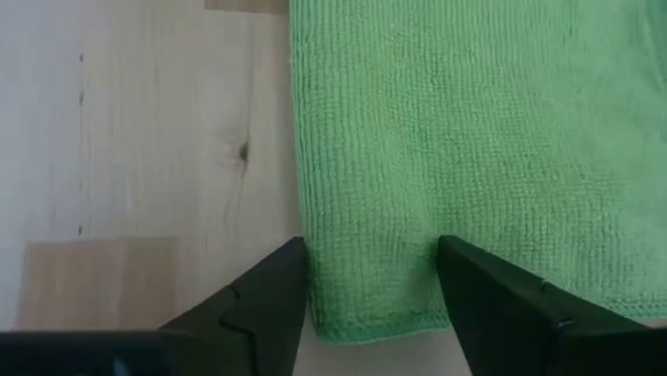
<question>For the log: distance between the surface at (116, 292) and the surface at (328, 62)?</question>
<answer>About 8.8 centimetres, straight-line.</answer>
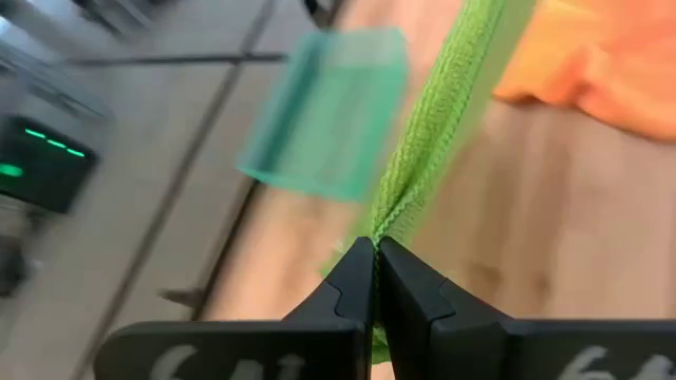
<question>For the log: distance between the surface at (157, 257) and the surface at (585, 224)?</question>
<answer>About 190.3 centimetres, straight-line.</answer>
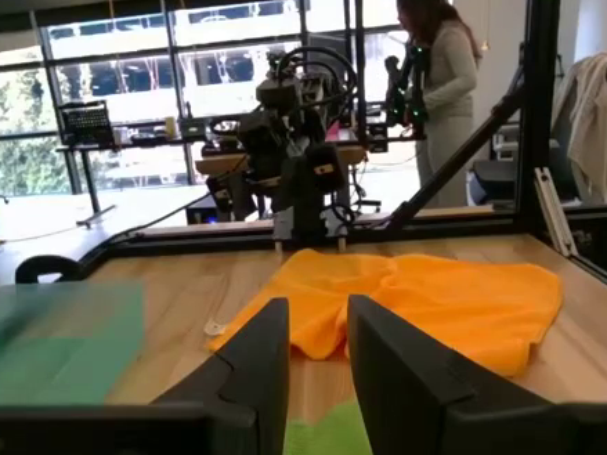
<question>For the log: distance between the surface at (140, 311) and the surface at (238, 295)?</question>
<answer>About 13.8 centimetres, straight-line.</answer>
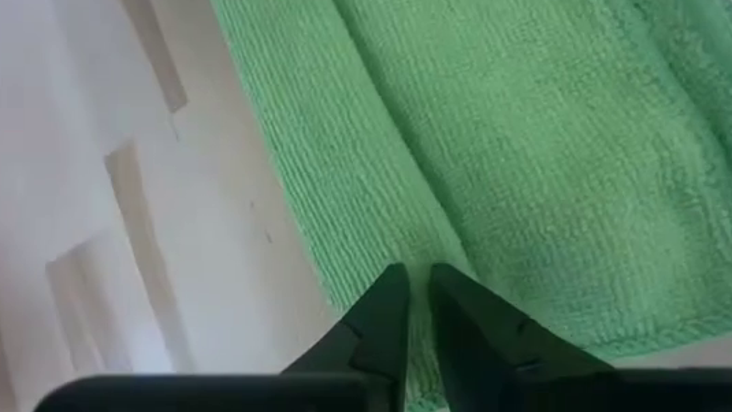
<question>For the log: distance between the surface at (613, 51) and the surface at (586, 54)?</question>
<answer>About 0.6 centimetres, straight-line.</answer>
